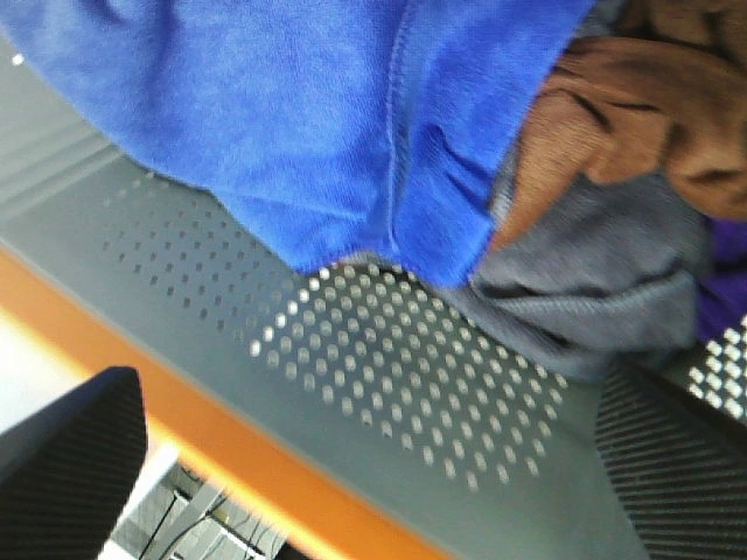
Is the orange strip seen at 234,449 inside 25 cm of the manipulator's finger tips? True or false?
true

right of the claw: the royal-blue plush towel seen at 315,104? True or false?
false

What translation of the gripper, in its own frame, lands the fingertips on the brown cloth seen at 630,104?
right: 10.4 cm, up: 4.7 cm, forward: 13.0 cm

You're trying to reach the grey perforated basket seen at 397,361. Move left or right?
right

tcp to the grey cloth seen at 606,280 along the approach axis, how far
~11.8 cm

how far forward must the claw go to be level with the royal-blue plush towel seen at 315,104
~17.0 cm

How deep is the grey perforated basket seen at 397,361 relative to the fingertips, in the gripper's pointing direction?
~14.5 cm

